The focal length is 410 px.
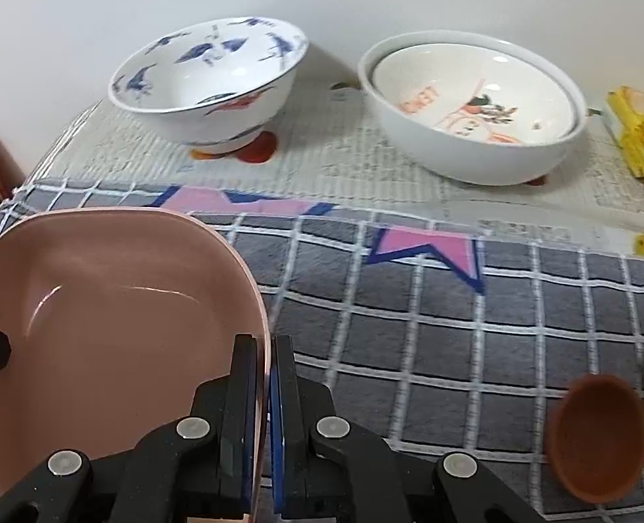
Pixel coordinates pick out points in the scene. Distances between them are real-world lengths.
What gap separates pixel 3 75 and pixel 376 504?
2.229 ft

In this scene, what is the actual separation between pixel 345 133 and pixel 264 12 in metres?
0.16

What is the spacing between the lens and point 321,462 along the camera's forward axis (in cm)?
7.3

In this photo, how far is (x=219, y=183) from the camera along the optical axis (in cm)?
32.8

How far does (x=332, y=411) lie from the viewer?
0.09 meters

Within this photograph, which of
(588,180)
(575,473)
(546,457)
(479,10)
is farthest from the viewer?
(479,10)

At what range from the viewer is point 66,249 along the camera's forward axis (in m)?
0.15

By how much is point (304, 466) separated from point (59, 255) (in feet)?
0.45

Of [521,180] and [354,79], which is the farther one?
[354,79]

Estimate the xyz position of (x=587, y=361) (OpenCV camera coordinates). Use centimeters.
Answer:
(17.0, 6.4, 21.5)

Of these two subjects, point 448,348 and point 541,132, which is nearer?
point 448,348

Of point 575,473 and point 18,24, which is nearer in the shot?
point 575,473

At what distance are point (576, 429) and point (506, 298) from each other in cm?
9.7

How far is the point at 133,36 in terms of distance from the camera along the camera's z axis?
39.1 cm

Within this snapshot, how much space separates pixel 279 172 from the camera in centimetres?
33.1

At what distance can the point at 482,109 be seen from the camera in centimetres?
35.3

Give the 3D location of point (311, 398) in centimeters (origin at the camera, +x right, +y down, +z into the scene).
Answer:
(-0.2, 3.2, 9.1)

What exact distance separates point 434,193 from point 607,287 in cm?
15.3

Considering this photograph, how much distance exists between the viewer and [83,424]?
0.443ft

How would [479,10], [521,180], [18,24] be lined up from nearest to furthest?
[521,180] < [479,10] < [18,24]

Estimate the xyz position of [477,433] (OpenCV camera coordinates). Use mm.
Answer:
(87, 93, 199)

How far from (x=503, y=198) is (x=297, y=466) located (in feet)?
0.93

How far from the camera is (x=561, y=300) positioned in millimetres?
239
